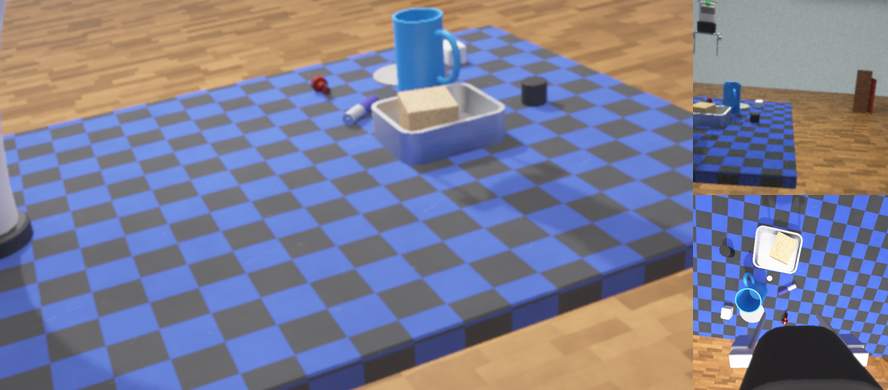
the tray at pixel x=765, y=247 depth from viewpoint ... 31 centimeters
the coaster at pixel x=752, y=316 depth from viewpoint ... 36 centimeters
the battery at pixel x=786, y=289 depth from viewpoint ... 34 centimeters
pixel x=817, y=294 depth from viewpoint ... 37 centimeters
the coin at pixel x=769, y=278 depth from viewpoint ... 34 centimeters
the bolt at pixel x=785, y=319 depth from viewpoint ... 36 centimeters
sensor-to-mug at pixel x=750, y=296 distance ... 33 centimeters
